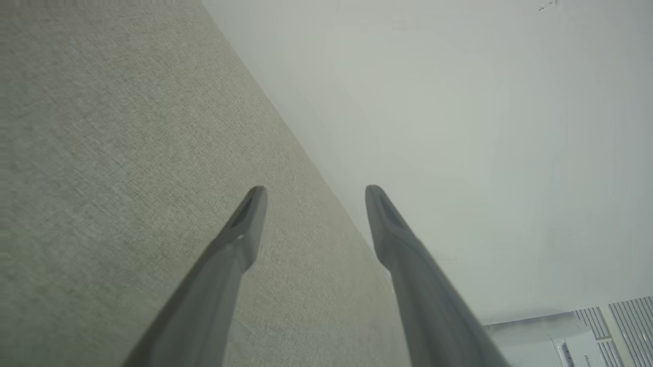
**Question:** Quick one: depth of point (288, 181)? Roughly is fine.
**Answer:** about 34 cm

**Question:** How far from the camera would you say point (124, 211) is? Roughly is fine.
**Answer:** about 16 cm

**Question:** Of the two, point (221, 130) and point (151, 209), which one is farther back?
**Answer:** point (221, 130)

